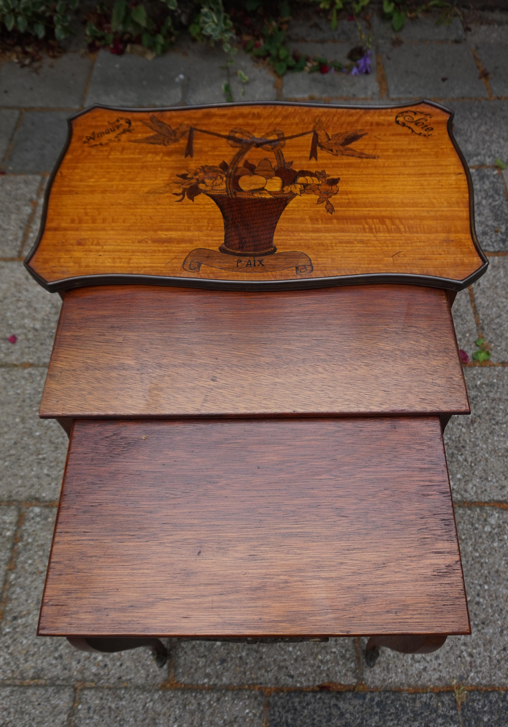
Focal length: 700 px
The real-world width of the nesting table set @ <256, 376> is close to 60 cm.
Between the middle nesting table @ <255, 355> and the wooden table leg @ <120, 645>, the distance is 36 cm.
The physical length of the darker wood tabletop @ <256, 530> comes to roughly 41 cm.
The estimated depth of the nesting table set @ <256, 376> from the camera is 78 cm.
